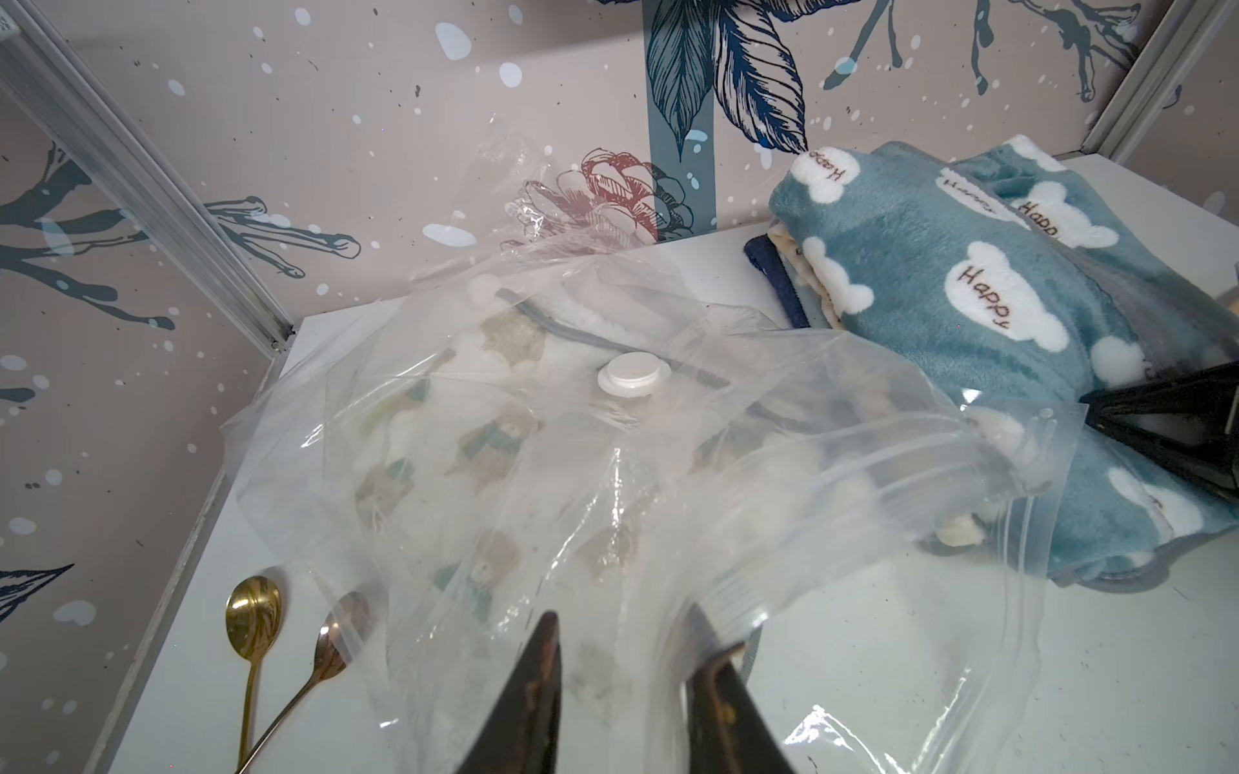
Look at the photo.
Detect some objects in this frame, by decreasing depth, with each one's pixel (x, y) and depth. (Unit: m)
- gold spoon: [253, 611]; 0.333 m
- gold spoon: [332, 654]; 0.318 m
- blue fleece blanket: [1001, 271]; 0.311 m

